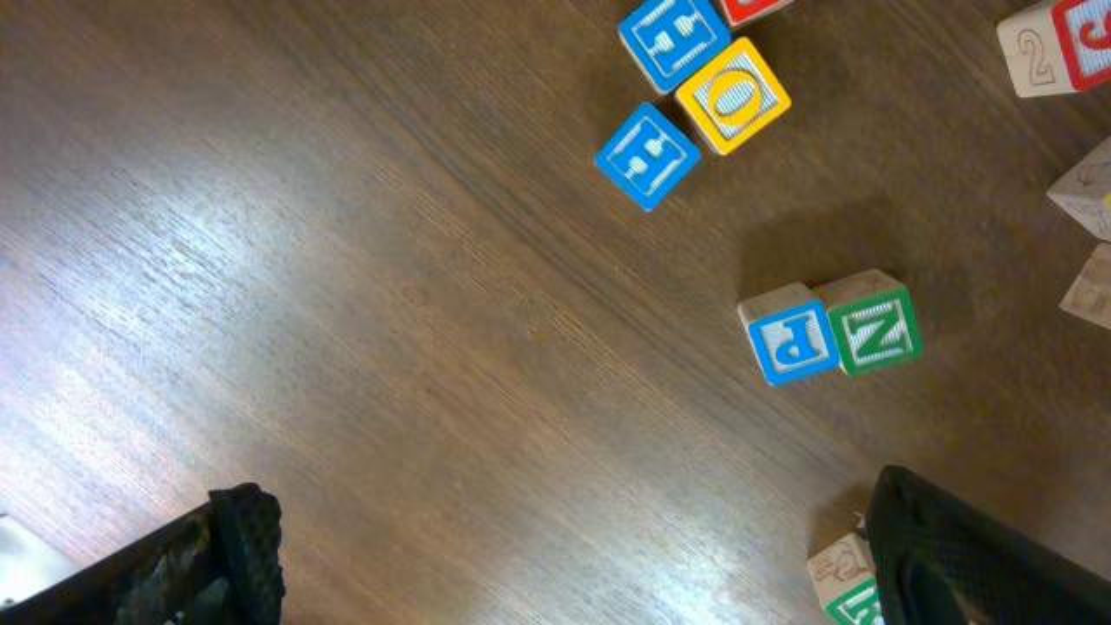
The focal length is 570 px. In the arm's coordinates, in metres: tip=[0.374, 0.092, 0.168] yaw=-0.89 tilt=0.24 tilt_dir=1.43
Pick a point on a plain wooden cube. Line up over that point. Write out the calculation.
Plain wooden cube: pixel (1082, 190)
Where the gripper would land: (617, 282)
Error right in the picture ~ 0.170 m
Error up in the picture ~ 0.048 m
Picture right, in the arm's axes = (cos(yaw), sin(yaw)) = (cos(-0.89), sin(-0.89)) = (0.629, -0.777)
Picture up, in the arm's axes = (-sin(yaw), cos(yaw)) = (0.777, 0.629)
Move = error right * picture right + error up * picture up = 0.170 * (0.629, -0.777) + 0.048 * (0.777, 0.629) = (0.144, -0.102) m
Goal = tip + move = (0.374, 0.092) + (0.144, -0.102) = (0.518, -0.010) m
Length of the move = sqrt(0.144**2 + (-0.102)**2) = 0.176 m
Lined up to begin with (within 0.02 m)? 0.176 >= 0.02, so no
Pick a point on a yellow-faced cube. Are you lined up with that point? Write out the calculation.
Yellow-faced cube: pixel (731, 96)
Where the gripper would land: (617, 282)
Error right in the picture ~ 0.041 m
Error up in the picture ~ 0.079 m
Picture right, in the arm's axes = (cos(yaw), sin(yaw)) = (cos(-0.89), sin(-0.89)) = (0.629, -0.777)
Picture up, in the arm's axes = (-sin(yaw), cos(yaw)) = (0.777, 0.629)
Move = error right * picture right + error up * picture up = 0.041 * (0.629, -0.777) + 0.079 * (0.777, 0.629) = (0.087, 0.018) m
Goal = tip + move = (0.374, 0.092) + (0.087, 0.018) = (0.461, 0.110) m
Length of the move = sqrt(0.087**2 + 0.018**2) = 0.089 m
Lined up (within 0.02 m)? 0.089 >= 0.02, so no
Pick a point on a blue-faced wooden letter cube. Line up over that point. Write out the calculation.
Blue-faced wooden letter cube: pixel (785, 318)
Where the gripper would land: (617, 282)
Error right in the picture ~ 0.069 m
Error up in the picture ~ -0.005 m
Picture right, in the arm's axes = (cos(yaw), sin(yaw)) = (cos(-0.89), sin(-0.89)) = (0.629, -0.777)
Picture up, in the arm's axes = (-sin(yaw), cos(yaw)) = (0.777, 0.629)
Move = error right * picture right + error up * picture up = 0.069 * (0.629, -0.777) + (-0.005) * (0.777, 0.629) = (0.040, -0.057) m
Goal = tip + move = (0.374, 0.092) + (0.040, -0.057) = (0.414, 0.035) m
Length of the move = sqrt(0.040**2 + (-0.057)**2) = 0.070 m
Lined up to begin with (within 0.02 m)? 0.070 >= 0.02, so no
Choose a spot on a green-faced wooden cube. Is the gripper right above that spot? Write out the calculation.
Green-faced wooden cube: pixel (865, 301)
Where the gripper would land: (617, 282)
Error right in the picture ~ 0.098 m
Error up in the picture ~ 0.004 m
Picture right, in the arm's axes = (cos(yaw), sin(yaw)) = (cos(-0.89), sin(-0.89)) = (0.629, -0.777)
Picture up, in the arm's axes = (-sin(yaw), cos(yaw)) = (0.777, 0.629)
Move = error right * picture right + error up * picture up = 0.098 * (0.629, -0.777) + 0.004 * (0.777, 0.629) = (0.065, -0.074) m
Goal = tip + move = (0.374, 0.092) + (0.065, -0.074) = (0.439, 0.018) m
Length of the move = sqrt(0.065**2 + (-0.074)**2) = 0.098 m
Lined up (within 0.02 m)? 0.098 >= 0.02, so no
